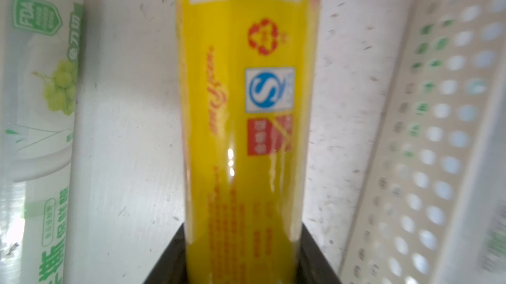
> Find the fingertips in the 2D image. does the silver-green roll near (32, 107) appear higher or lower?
higher
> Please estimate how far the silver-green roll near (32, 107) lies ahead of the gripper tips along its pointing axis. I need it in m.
0.051
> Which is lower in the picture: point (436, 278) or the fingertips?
point (436, 278)
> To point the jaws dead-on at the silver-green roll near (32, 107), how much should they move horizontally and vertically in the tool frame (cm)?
12.3 to the left and 3.4 up
